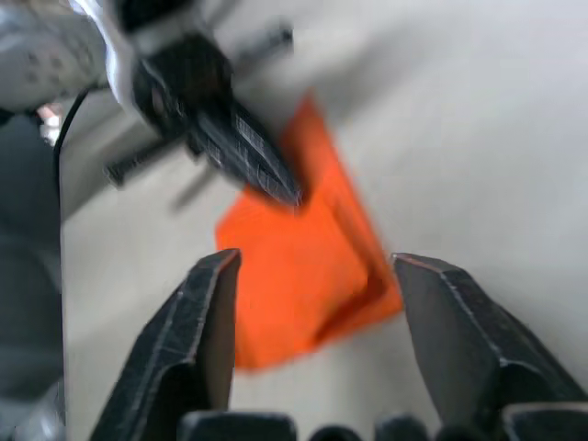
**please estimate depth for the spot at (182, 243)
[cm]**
18.1 cm.

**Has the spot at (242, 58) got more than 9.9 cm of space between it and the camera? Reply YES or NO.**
YES.

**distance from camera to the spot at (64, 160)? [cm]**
28.0 cm.

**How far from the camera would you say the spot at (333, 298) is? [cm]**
12.9 cm.

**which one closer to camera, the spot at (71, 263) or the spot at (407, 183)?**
The spot at (407, 183).

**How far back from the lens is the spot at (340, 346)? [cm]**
11.9 cm.

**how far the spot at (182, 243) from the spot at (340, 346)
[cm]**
9.9 cm.

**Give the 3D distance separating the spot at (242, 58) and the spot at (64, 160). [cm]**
18.4 cm.

